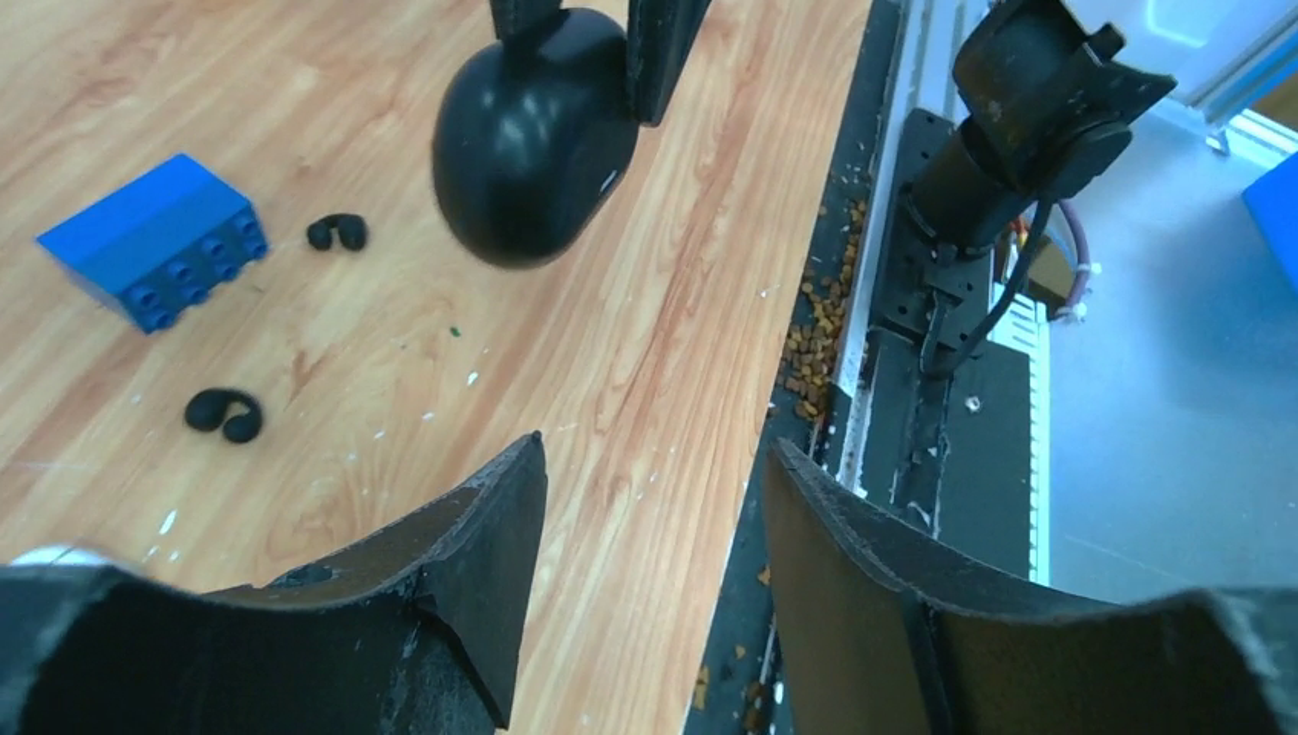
> Planning a pinch grasp: is the blue block at pixel [169, 238] narrower than the 4 centimetres finger gap? Reply YES or NO.
NO
> dist the blue block at pixel [169, 238] to the black earbud at pixel [208, 406]? I need it in centimetres. Round it. Write numbers in words.
seven centimetres
